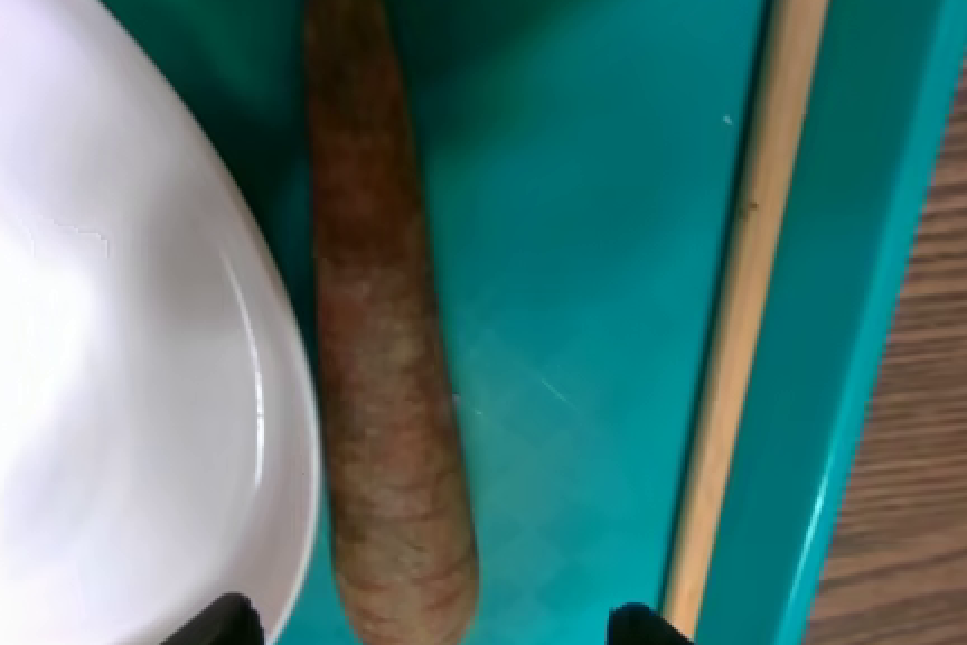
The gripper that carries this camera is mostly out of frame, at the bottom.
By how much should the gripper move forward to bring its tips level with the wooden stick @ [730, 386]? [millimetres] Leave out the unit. 48
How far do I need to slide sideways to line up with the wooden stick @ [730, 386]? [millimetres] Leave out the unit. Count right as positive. 55
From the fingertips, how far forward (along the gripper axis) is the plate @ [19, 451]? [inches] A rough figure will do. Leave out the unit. 2
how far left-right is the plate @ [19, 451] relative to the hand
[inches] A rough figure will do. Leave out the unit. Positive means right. -3
